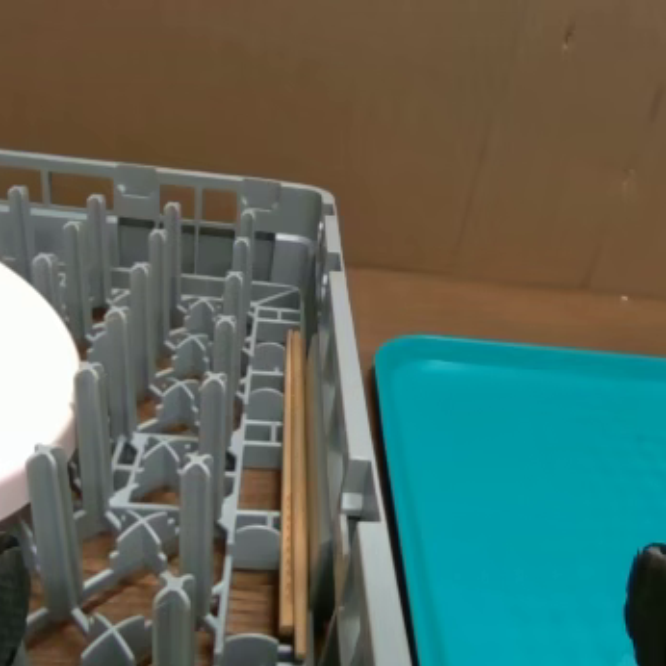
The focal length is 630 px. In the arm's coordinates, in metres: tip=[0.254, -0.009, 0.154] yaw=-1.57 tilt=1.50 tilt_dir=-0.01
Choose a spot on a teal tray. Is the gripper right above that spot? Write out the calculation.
Teal tray: pixel (574, 455)
Where the gripper would land: below the picture
Gap right in the picture: about 0.179 m
Gap up in the picture: about 0.245 m
Picture right, in the arm's axes = (cos(yaw), sin(yaw)) = (cos(-1.57), sin(-1.57)) = (0.001, -1.000)
Picture up, in the arm's axes = (-sin(yaw), cos(yaw)) = (1.000, 0.001)
Move = gap right * picture right + gap up * picture up = 0.179 * (0.001, -1.000) + 0.245 * (1.000, 0.001) = (0.245, -0.179) m
Target = tip + move = (0.254, -0.009) + (0.245, -0.179) = (0.499, -0.188) m
Distance to move = sqrt(0.245^2 + (-0.179)^2) = 0.303 m
Lined up (within 0.02 m)? 0.303 >= 0.02, so no
